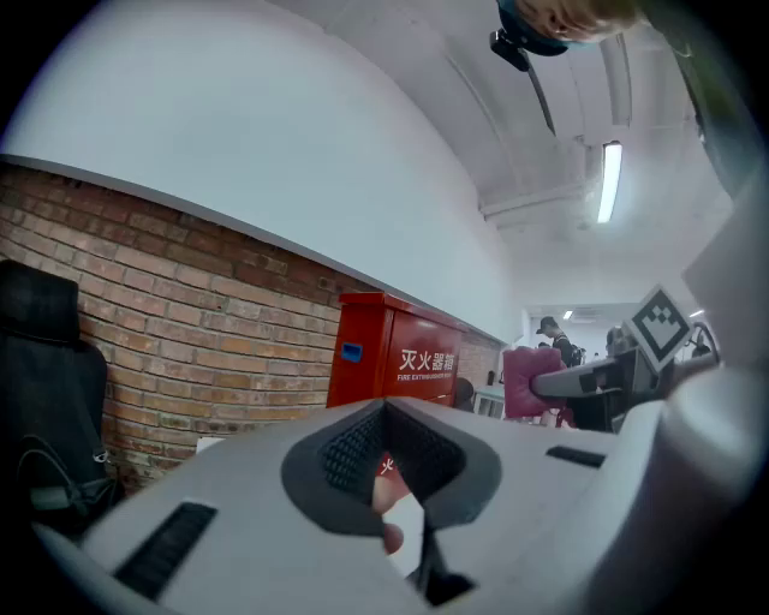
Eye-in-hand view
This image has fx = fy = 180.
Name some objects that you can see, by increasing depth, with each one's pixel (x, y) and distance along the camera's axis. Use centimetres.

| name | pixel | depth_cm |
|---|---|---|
| pink chair | [522, 364] | 18.3 |
| red fire extinguisher box | [386, 345] | 34.1 |
| black office chair | [464, 392] | 108.1 |

